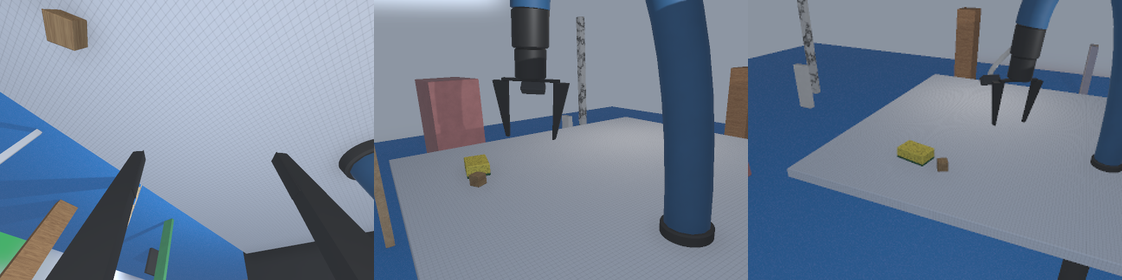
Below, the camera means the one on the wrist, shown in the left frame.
**Let me know the depth of the point at <124, 39>.
1. 13cm 2. 20cm**
2

**Let me know the depth of the block @ <65, 29>.
1. 25cm 2. 8cm 3. 18cm 4. 12cm**
3

**Let me know the depth of the point at <306, 229>.
1. 131cm 2. 28cm 3. 47cm 4. 78cm**
3

**Let me know the depth of the point at <89, 124>.
1. 63cm 2. 29cm 3. 136cm 4. 296cm**
2

**Let me know the depth of the point at <261, 89>.
1. 12cm 2. 23cm**
2

**Let me know the depth of the point at <186, 159>.
1. 33cm 2. 22cm 3. 48cm**
1

